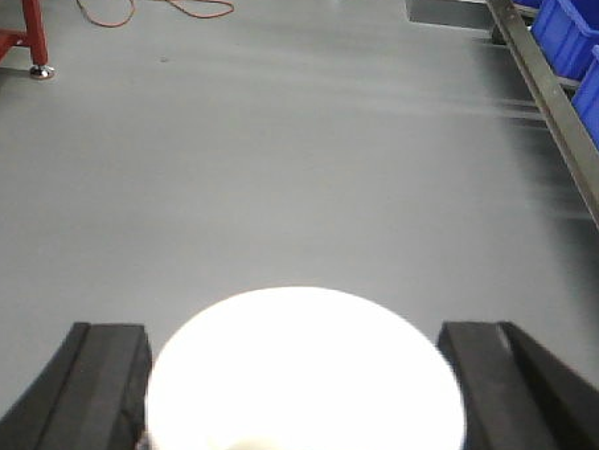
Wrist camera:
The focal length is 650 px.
Q: The point at (468, 122) or the point at (228, 209): which one is nearer the camera?
A. the point at (468, 122)
B. the point at (228, 209)
A: B
Q: how far between the point at (37, 150) and the point at (48, 248)
A. 0.99 meters
B. 0.26 meters
C. 0.63 meters
D. 0.40 meters
A: D
Q: Please report the distance between the lens and the point at (224, 37).
A. 3.57 meters
B. 2.48 meters
A: B
